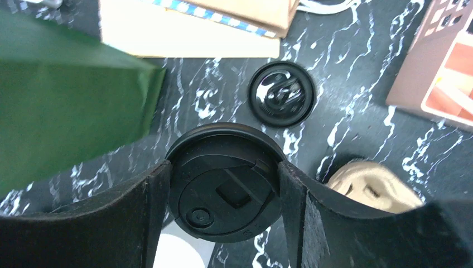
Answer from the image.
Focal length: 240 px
Would the black plastic lid @ <281, 97> make it through a 0.059 m-wide passage? -> No
Guess how far the black plastic lid @ <281, 97> is from the lens. -> About 0.308 m
